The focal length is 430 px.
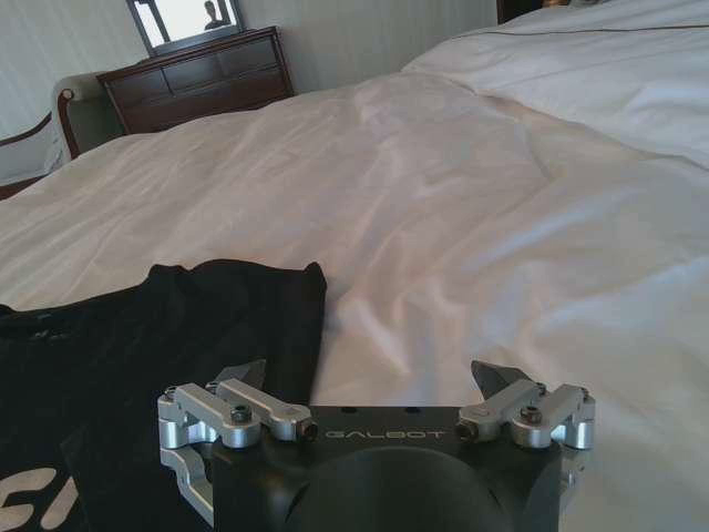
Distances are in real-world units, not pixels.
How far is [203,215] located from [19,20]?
3466 millimetres

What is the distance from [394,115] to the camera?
2.521 ft

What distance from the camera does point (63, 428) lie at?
283 mm

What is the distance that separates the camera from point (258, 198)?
1.859 feet

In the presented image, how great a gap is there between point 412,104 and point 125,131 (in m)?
2.68

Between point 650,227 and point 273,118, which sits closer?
point 650,227

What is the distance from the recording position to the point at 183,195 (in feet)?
2.21

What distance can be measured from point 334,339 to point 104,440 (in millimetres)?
153

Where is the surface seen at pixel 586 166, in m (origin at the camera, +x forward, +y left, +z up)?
(0.446, -0.245, 0.107)

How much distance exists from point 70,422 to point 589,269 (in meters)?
0.36

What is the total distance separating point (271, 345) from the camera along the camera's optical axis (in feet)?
1.01

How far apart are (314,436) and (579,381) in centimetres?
16.5

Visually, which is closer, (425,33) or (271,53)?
(271,53)

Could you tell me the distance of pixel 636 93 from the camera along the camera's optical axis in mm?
444

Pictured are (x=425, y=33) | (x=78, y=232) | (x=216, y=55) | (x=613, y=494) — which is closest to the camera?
(x=613, y=494)

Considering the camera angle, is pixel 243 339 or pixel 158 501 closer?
pixel 158 501

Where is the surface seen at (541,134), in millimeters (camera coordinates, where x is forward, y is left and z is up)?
(602, -267, 189)

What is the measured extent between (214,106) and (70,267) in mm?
2591

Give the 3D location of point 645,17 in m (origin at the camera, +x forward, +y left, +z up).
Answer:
(0.590, -0.405, 0.347)

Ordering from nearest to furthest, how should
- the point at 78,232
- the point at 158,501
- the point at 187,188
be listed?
the point at 158,501 → the point at 78,232 → the point at 187,188

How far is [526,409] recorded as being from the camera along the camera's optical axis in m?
0.13

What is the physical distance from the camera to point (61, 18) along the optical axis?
2907mm

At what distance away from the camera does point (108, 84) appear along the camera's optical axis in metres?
2.70
